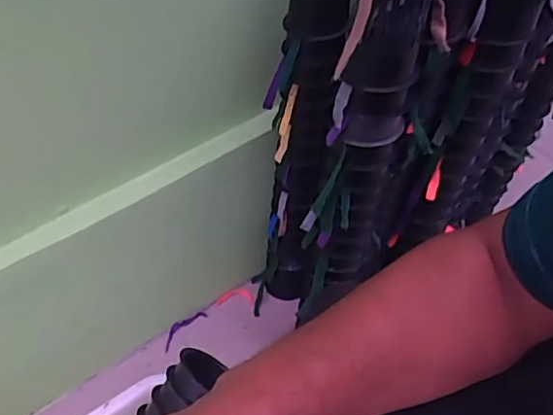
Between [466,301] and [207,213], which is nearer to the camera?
[466,301]

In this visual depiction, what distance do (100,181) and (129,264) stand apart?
6.31 inches

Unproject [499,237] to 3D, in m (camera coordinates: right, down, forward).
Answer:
(0.141, 0.021, 0.393)

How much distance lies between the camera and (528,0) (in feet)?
2.128

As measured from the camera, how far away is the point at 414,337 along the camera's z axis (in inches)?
13.76

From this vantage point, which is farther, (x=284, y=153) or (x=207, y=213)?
(x=207, y=213)

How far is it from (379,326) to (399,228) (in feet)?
1.854

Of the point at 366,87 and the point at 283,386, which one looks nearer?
the point at 283,386

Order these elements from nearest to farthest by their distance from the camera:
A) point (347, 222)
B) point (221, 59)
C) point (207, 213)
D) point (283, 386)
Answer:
point (283, 386) < point (347, 222) < point (221, 59) < point (207, 213)

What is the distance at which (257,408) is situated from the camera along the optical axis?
0.291m

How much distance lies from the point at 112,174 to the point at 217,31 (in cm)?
22.4

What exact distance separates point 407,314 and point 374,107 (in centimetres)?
28.8

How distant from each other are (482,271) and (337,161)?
0.992ft

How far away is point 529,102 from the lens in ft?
2.973

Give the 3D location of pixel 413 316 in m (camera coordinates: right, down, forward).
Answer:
(0.081, 0.067, 0.356)

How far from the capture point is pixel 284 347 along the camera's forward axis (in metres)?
0.334

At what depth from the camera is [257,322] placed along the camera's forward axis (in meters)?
1.013

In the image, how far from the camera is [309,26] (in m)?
0.722

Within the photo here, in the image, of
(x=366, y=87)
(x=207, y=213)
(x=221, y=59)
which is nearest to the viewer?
(x=366, y=87)

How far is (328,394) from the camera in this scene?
0.314 meters

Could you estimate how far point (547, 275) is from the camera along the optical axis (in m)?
0.355

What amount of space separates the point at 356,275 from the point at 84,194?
1.257 ft

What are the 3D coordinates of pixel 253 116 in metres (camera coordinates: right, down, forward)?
(-0.037, -0.133, 0.853)
